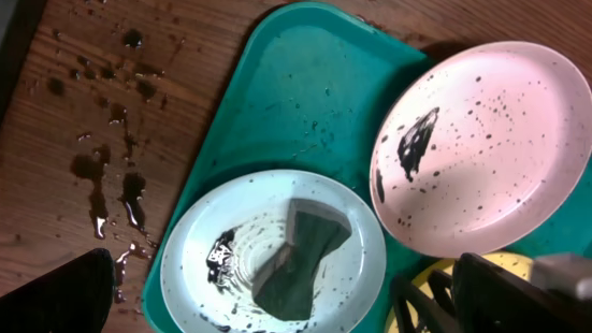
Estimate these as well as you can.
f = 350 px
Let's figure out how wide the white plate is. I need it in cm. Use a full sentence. The breadth of the white plate is about 18.7 cm.
